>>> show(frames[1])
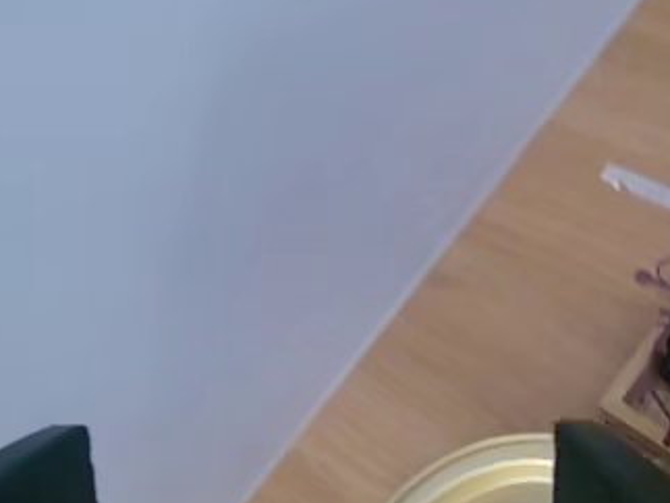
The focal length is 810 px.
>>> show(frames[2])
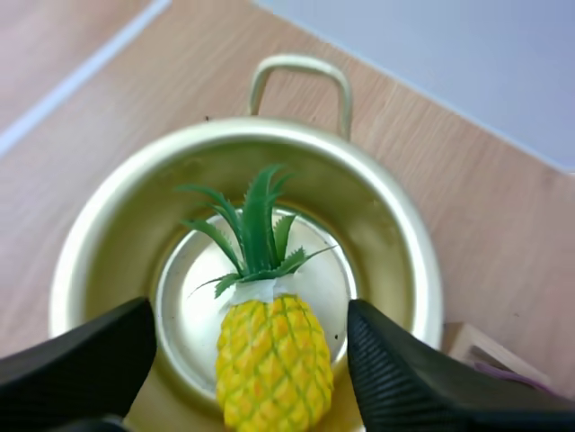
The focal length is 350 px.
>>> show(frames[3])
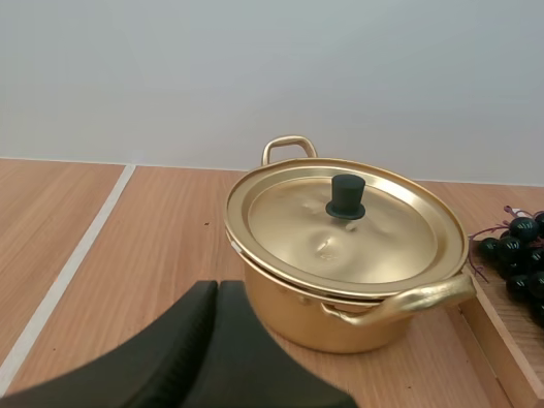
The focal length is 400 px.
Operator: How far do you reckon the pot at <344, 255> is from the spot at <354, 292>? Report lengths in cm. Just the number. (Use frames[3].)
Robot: 3.5
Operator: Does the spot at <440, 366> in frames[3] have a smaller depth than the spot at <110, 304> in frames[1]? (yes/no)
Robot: yes
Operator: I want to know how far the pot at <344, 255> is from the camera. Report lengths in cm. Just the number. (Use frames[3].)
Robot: 25.2
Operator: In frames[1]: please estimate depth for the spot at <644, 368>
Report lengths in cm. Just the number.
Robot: 37.9
